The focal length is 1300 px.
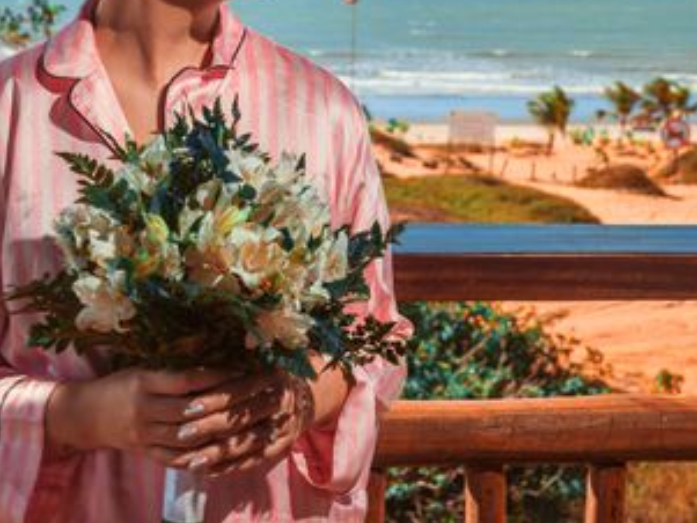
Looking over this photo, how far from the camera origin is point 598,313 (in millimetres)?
10111

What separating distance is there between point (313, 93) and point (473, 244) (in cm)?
35

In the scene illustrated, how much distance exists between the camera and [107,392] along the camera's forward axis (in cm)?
104

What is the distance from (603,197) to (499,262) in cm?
1445

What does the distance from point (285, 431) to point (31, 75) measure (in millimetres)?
383

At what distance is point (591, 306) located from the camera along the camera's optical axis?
10.3m

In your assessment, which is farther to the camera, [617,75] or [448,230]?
[617,75]

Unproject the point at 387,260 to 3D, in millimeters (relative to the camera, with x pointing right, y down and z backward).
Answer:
(37, -1, -1232)

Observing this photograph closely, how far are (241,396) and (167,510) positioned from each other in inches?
5.7

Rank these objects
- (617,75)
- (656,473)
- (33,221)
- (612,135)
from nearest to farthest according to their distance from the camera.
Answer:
(33,221) < (656,473) < (612,135) < (617,75)

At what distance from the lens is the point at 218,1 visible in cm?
118

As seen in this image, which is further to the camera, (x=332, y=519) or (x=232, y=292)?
(x=332, y=519)

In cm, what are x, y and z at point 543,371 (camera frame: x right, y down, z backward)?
(81, 46, -547)

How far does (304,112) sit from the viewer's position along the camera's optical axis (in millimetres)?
1198

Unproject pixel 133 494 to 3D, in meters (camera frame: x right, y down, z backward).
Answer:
(-0.19, 0.21, -1.18)

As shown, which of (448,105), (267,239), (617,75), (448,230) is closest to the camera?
(267,239)

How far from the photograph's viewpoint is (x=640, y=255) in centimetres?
147

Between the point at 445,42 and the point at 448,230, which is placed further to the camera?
the point at 445,42

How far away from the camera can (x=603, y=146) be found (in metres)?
18.6

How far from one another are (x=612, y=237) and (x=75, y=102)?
0.70 meters

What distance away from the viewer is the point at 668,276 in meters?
1.48

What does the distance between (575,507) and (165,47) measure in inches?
199

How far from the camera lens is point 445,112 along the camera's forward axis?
25.7 metres
